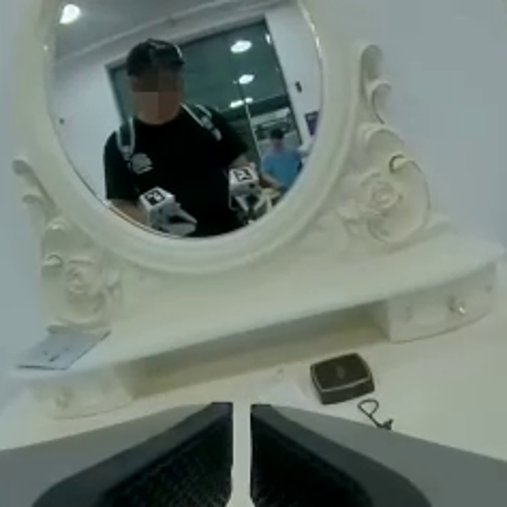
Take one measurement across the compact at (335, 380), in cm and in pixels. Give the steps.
Real size ~ 6.9 cm
Endpoints: (312, 386), (371, 371)
Size in the image = sqrt((371 - 312)**2 + (386 - 371)**2) = 61 px
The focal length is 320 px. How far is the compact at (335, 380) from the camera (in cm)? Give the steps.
Depth = focal length * real size / size in the image = 320 * 6.9 / 61 = 36.2 cm
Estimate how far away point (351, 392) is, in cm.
33.3
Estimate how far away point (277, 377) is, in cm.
40.2
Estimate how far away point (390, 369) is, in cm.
36.4
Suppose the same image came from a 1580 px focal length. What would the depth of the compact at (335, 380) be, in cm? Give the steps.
Depth = focal length * real size / size in the image = 1580 * 6.9 / 61 = 178.7 cm
